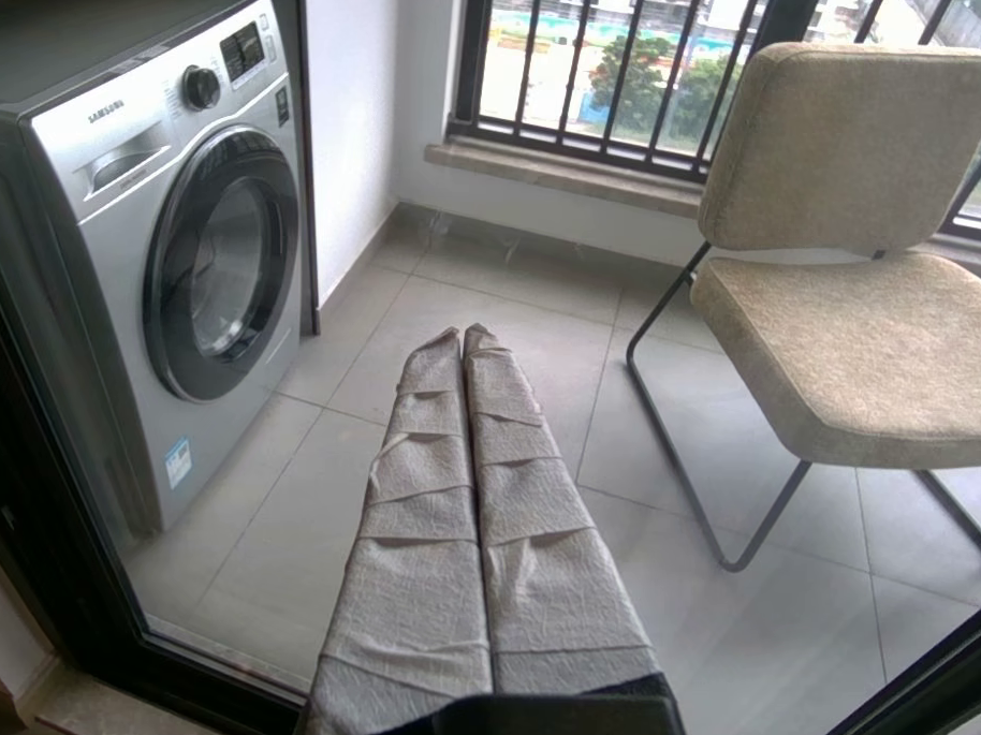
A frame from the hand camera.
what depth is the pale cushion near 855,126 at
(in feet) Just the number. 4.2
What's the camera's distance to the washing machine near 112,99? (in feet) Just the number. 2.8
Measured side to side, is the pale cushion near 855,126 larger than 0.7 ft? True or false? True.
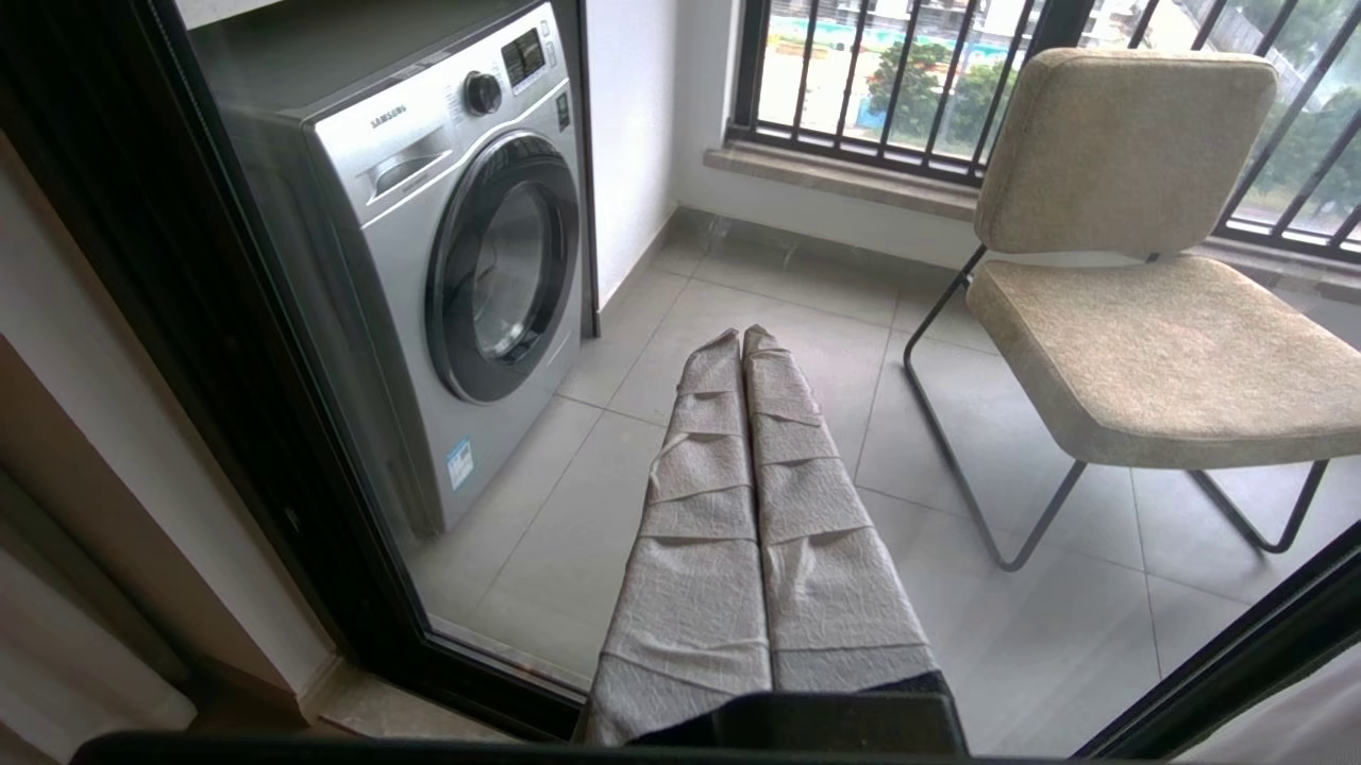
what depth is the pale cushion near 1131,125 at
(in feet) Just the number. 4.2
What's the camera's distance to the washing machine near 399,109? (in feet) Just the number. 2.9
